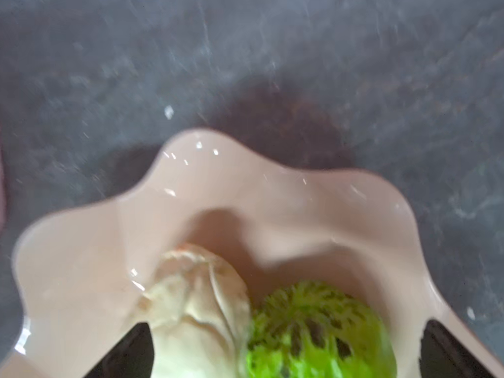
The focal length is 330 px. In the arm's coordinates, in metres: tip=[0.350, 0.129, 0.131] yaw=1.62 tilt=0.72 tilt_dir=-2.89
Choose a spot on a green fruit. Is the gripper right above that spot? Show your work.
Green fruit: pixel (322, 361)
Going straight down, the gripper lands at: (300, 303)
Gap right in the picture ~ 0.010 m
Gap up in the picture ~ -0.018 m
Picture right, in the arm's axes = (cos(yaw), sin(yaw)) = (cos(1.62), sin(1.62)) = (-0.049, 0.999)
Picture up, in the arm's axes = (-sin(yaw), cos(yaw)) = (-0.999, -0.049)
Move = gap right * picture right + gap up * picture up = 0.010 * (-0.049, 0.999) + (-0.018) * (-0.999, -0.049) = (0.017, 0.011) m
Target = tip + move = (0.350, 0.129) + (0.017, 0.011) = (0.367, 0.140) m
Length of the move = sqrt(0.017**2 + 0.011**2) = 0.02025 m
Lined up (within 0.02 m)? 0.02025 >= 0.02, so no
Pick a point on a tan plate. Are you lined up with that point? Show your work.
Tan plate: pixel (295, 225)
Going straight down, the gripper lands at: (300, 303)
Gap right in the picture ~ -0.004 m
Gap up in the picture ~ 0.034 m
Picture right, in the arm's axes = (cos(yaw), sin(yaw)) = (cos(1.62), sin(1.62)) = (-0.049, 0.999)
Picture up, in the arm's axes = (-sin(yaw), cos(yaw)) = (-0.999, -0.049)
Move = gap right * picture right + gap up * picture up = -0.004 * (-0.049, 0.999) + 0.034 * (-0.999, -0.049) = (-0.034, -0.006) m
Target = tip + move = (0.350, 0.129) + (-0.034, -0.006) = (0.316, 0.123) m
Length of the move = sqrt((-0.034)**2 + (-0.006)**2) = 0.035 m
Lined up (within 0.02 m)? 0.035 >= 0.02, so no
